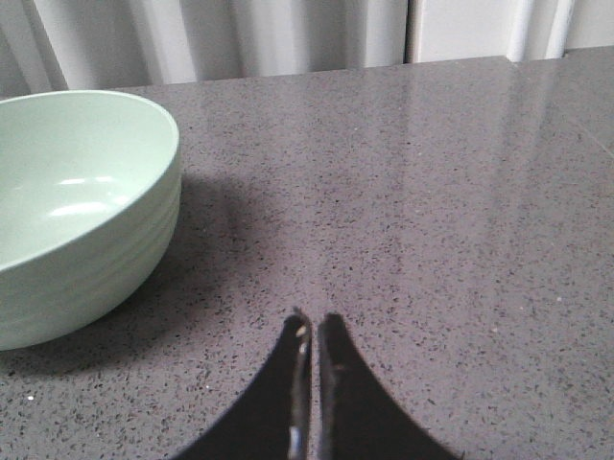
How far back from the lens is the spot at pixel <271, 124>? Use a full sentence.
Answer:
The depth of the spot at pixel <271, 124> is 0.492m.
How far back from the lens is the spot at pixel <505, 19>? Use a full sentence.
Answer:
The depth of the spot at pixel <505, 19> is 0.563m.
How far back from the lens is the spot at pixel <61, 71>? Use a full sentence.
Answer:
The depth of the spot at pixel <61, 71> is 0.594m.
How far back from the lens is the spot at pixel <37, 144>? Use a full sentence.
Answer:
The depth of the spot at pixel <37, 144> is 0.346m.
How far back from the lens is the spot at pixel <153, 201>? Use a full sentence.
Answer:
The depth of the spot at pixel <153, 201> is 0.241m.
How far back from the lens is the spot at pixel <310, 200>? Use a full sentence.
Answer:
The depth of the spot at pixel <310, 200> is 0.381m.
